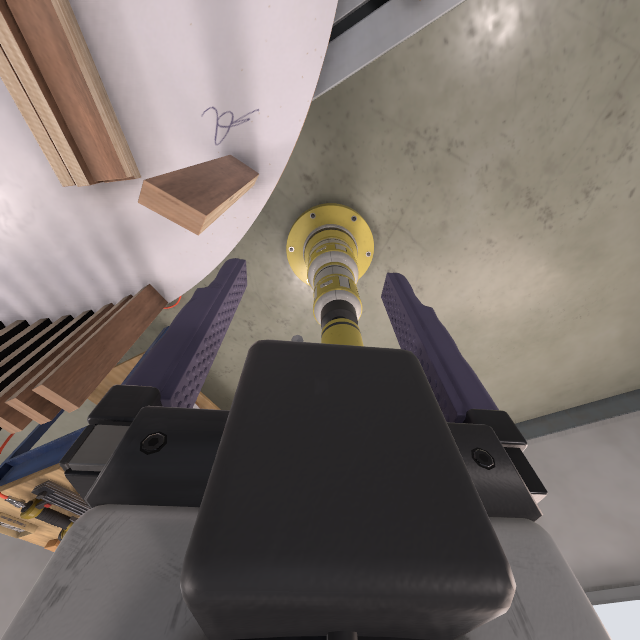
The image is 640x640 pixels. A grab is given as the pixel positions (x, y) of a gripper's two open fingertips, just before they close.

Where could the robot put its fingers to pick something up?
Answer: [[133, 166], [239, 226]]

